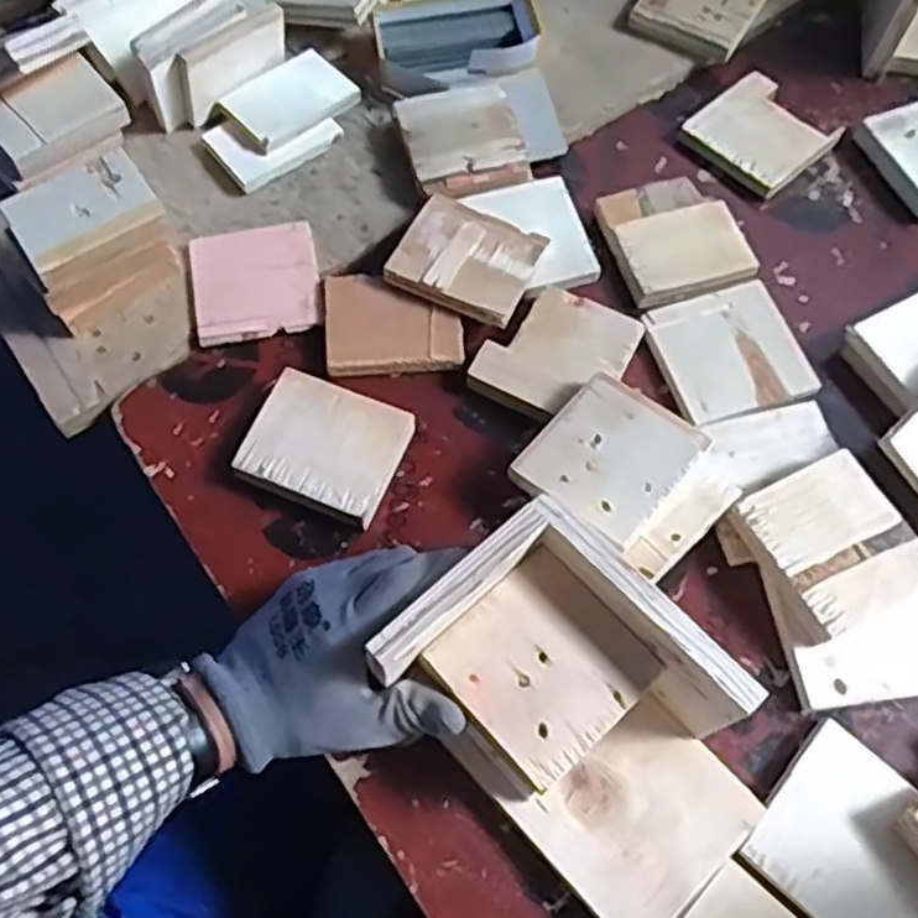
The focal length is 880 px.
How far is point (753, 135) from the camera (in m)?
0.662
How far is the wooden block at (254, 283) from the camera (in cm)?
61.7
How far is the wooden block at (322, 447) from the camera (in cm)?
55.6
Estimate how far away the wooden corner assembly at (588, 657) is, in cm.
43.1
